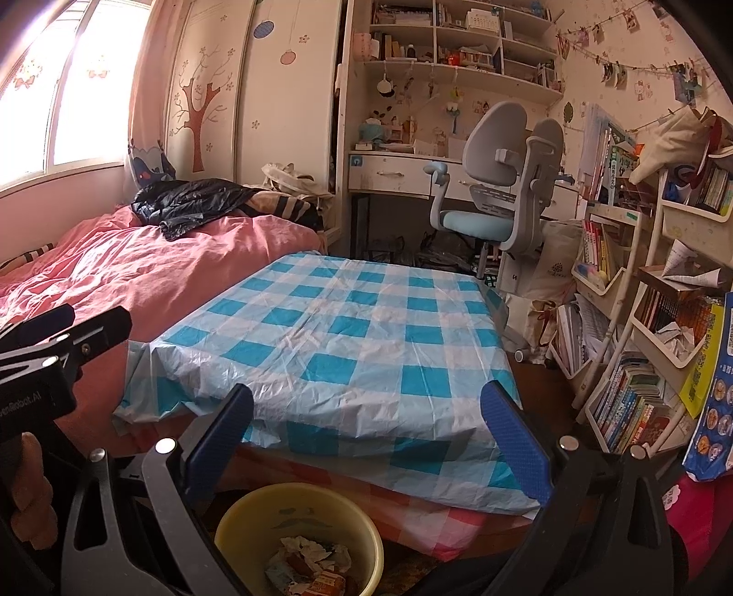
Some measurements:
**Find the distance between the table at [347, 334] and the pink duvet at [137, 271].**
~48.4 cm

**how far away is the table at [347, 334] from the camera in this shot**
~39.8 cm

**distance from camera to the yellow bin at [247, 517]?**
~29.8 cm

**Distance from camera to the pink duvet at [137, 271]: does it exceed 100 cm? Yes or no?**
No

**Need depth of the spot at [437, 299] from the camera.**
~53.1 cm

